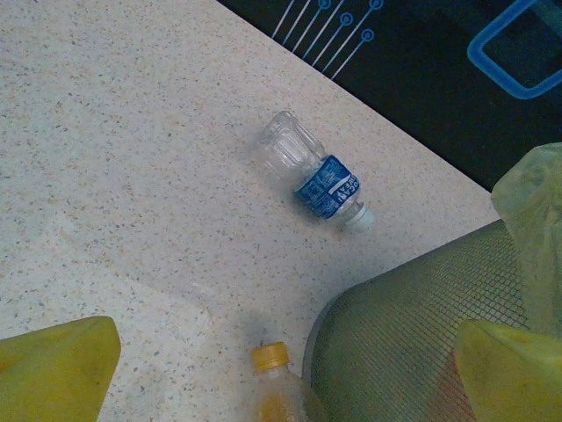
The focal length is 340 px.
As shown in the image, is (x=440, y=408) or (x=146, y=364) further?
(x=146, y=364)

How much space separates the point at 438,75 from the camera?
19.17 inches

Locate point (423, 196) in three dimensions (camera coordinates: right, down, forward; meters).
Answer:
(0.221, -0.022, 0.529)

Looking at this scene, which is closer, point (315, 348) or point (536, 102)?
point (315, 348)

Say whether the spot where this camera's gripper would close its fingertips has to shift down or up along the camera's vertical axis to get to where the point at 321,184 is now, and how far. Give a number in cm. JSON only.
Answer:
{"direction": "up", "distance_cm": 6.2}

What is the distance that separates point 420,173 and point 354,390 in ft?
1.266

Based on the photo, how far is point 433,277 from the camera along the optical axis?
0.235 meters

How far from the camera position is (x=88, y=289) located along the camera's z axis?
0.275m

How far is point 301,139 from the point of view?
37.0 centimetres

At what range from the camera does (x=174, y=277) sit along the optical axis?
0.310m

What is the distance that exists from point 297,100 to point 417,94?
0.192 m

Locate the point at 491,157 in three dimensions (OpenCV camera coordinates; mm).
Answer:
(355, -89, 572)

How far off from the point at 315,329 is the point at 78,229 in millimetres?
241

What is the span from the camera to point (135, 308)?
28.6 cm

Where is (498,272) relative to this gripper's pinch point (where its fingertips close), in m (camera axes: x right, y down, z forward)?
(0.119, 0.000, 0.095)

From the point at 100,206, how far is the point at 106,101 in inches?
4.56

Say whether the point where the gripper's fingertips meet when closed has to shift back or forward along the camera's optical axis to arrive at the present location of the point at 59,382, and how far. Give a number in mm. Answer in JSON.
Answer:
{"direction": "back", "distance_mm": 22}

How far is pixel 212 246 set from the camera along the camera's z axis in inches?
13.32

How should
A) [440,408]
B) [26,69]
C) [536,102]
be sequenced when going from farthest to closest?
[536,102] → [26,69] → [440,408]

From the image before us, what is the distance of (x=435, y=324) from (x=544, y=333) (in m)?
0.073

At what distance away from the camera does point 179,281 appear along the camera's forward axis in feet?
1.019

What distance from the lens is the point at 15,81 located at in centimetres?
31.1

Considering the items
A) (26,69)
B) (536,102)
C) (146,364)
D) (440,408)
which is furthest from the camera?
(536,102)

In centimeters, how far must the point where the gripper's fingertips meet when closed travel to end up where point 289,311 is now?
26.6

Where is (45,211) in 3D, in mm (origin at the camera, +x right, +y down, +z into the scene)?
(-197, 1, 282)

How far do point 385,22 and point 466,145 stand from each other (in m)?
0.250

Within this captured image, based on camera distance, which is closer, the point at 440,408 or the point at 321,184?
the point at 440,408
